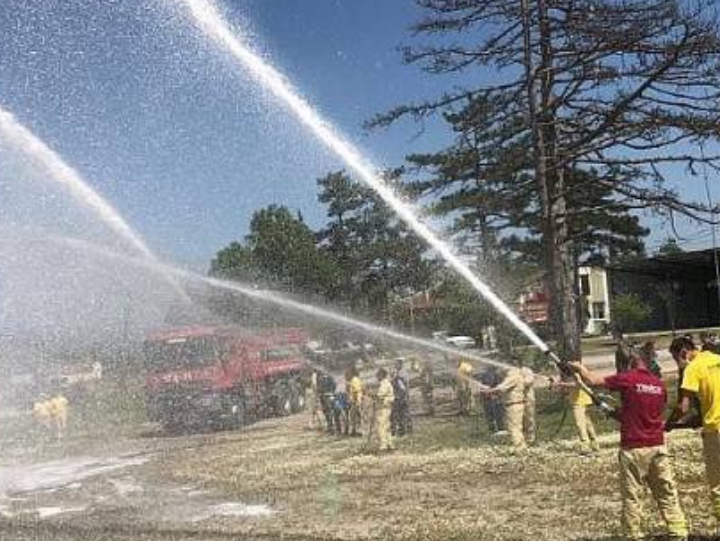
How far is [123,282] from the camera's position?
33.8 m

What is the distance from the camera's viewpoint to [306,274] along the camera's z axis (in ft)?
191

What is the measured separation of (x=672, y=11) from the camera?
19905 millimetres

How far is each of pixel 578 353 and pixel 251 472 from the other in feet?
30.8

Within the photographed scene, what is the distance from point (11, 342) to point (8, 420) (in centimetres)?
829

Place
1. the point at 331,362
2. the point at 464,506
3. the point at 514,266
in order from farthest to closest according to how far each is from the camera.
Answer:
1. the point at 331,362
2. the point at 514,266
3. the point at 464,506

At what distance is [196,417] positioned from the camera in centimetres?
2853

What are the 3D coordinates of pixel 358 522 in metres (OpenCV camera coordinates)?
(-0.03, 3.47, 12.47)

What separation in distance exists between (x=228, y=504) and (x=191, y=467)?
17.8ft

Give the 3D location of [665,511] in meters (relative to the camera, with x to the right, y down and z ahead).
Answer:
(3.19, 2.51, 9.49)

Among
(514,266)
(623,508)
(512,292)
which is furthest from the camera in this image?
(514,266)

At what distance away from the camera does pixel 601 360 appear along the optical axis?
1744 inches

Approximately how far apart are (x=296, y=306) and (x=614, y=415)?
129 feet

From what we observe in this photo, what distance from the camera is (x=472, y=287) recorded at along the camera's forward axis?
104 ft

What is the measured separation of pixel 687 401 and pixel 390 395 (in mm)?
10363

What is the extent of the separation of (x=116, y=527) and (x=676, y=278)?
7129 cm

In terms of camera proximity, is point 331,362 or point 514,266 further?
point 331,362

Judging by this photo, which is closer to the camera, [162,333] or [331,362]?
[162,333]

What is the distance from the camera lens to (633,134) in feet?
70.0

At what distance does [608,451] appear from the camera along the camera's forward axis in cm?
1666

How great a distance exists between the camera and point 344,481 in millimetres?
16273

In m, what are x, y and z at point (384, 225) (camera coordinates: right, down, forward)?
(1.71, -3.13, 62.74)
